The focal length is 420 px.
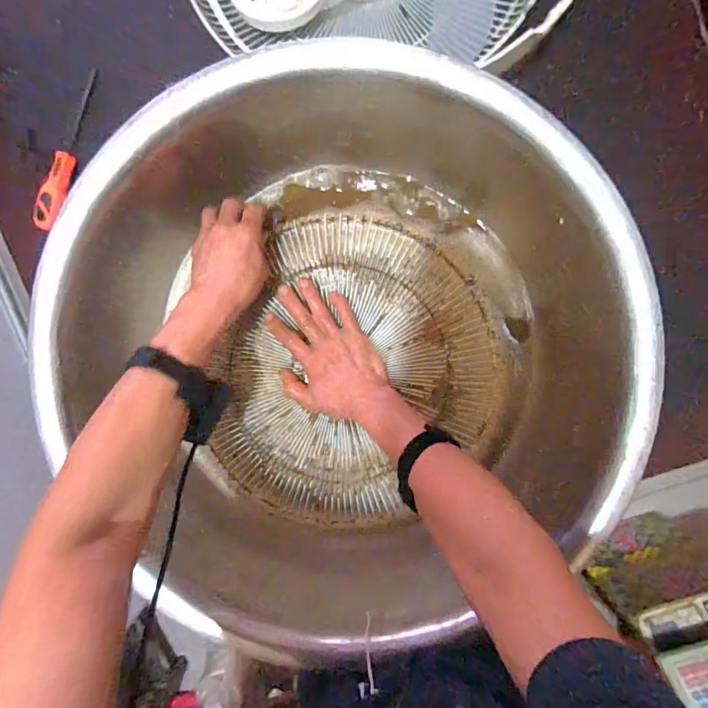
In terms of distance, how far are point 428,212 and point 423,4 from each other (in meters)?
0.250

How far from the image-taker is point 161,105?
0.402m

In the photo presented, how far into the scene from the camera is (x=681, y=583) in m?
1.052

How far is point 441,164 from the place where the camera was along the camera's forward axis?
0.530m

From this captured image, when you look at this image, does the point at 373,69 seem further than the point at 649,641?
No

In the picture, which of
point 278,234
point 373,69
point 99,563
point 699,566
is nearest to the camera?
point 99,563

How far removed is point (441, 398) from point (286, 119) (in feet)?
1.266

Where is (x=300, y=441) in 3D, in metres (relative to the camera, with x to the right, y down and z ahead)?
(-0.070, 0.115, 0.556)

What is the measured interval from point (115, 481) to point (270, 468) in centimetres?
23.9

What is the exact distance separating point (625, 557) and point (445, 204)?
1.123 metres

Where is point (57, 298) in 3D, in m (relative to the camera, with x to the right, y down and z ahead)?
(-0.303, -0.057, 0.433)

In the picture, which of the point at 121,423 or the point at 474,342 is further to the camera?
the point at 474,342

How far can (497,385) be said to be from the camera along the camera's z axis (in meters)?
0.552

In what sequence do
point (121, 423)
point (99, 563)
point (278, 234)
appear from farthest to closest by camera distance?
point (278, 234) → point (121, 423) → point (99, 563)

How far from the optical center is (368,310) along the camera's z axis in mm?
533

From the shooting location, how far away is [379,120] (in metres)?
0.510

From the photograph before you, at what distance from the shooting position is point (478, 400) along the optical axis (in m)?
0.546

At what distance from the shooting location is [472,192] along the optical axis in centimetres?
53.5

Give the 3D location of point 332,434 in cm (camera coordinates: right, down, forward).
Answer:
(-2.8, 10.4, 55.1)

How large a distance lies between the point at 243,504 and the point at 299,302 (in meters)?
0.299

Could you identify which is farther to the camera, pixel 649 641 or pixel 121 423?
pixel 649 641

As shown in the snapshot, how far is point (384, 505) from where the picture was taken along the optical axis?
54.2cm

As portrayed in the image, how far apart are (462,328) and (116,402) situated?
1.277 ft
